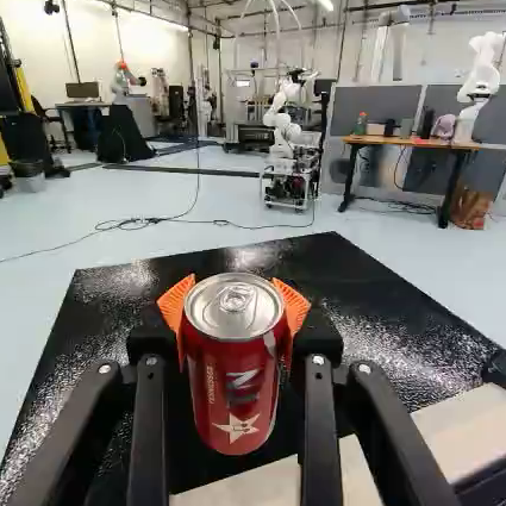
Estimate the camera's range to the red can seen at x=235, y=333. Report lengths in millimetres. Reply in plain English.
The depth of the red can seen at x=235, y=333 is 138 mm.

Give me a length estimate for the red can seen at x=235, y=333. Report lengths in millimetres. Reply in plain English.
In the real world, the longest dimension of the red can seen at x=235, y=333 is about 113 mm.

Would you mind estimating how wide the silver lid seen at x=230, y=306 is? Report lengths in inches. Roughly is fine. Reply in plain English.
The width across the silver lid seen at x=230, y=306 works out to 2 in.

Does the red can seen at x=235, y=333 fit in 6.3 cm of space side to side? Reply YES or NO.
YES

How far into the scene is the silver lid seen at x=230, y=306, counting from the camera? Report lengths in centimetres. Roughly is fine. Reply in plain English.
Measured from the camera, the silver lid seen at x=230, y=306 is 15 cm away.

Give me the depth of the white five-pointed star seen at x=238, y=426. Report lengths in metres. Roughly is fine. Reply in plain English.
Seen from the camera, the white five-pointed star seen at x=238, y=426 lies at a depth of 0.17 m.

